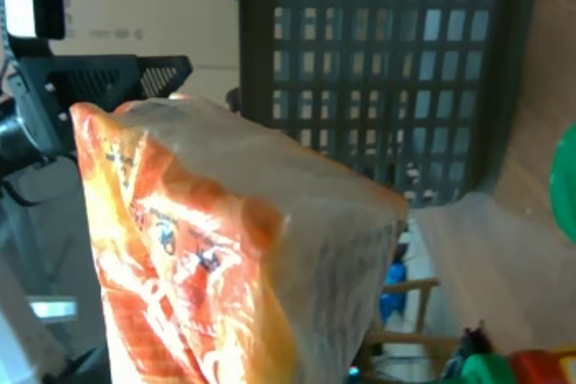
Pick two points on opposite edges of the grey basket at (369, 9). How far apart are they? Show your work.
Actual size ≈ 26.9 cm
Opposite edges: (240, 71), (517, 71)
Size in the image = 517 - 240 = 277 px
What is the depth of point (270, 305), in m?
0.062
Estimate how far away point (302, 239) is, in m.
0.063
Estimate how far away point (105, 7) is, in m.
0.777
